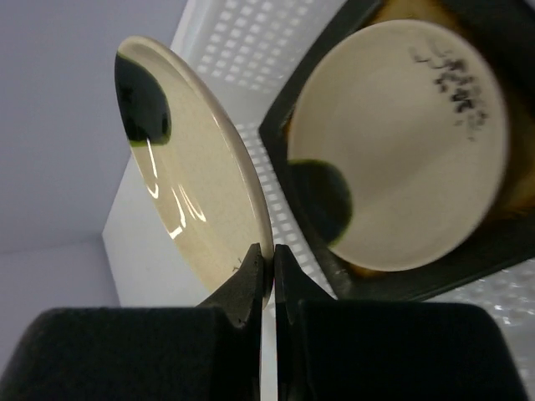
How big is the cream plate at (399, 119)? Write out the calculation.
Real span ≈ 14.3 cm
Edge pixels: (368, 27), (431, 261)
Apparent span = √((431 − 368)² + (261 − 27)²) = 242 px
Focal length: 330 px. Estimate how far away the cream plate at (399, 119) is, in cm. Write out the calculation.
Depth = focal length × real span ÷ apparent span = 330 × 14.3 ÷ 242 = 19.5 cm
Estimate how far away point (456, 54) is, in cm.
16.2
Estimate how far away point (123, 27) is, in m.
0.483
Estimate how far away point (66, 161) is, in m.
0.677
